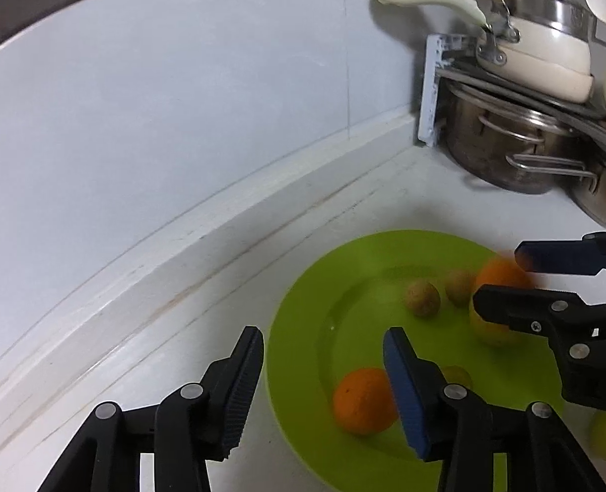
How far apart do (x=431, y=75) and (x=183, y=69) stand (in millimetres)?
289

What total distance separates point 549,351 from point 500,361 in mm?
41

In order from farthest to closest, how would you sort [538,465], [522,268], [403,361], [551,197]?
[551,197]
[522,268]
[403,361]
[538,465]

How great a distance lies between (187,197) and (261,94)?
0.10 meters

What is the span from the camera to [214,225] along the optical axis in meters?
0.25

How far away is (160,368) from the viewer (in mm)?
205

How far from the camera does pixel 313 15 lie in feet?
0.69

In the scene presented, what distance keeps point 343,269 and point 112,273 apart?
183 millimetres

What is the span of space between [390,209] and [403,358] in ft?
0.78

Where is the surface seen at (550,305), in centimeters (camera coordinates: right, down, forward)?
(9.1, 2.1, 8.4)

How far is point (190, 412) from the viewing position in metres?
0.07

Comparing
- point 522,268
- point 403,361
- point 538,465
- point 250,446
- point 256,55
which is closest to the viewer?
point 538,465

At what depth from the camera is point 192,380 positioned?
198 millimetres

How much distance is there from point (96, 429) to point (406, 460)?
158 mm

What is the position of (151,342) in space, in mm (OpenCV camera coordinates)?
(-127, 79, 221)

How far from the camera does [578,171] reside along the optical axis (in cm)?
23.6

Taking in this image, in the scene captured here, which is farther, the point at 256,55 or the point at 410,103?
the point at 410,103

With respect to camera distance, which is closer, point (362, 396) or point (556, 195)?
point (362, 396)

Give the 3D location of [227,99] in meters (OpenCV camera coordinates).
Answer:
(-0.059, -0.112, 0.208)

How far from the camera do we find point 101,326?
200 mm

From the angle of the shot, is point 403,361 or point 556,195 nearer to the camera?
point 403,361

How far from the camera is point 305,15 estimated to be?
0.21 metres

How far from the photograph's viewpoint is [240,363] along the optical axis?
0.09 m
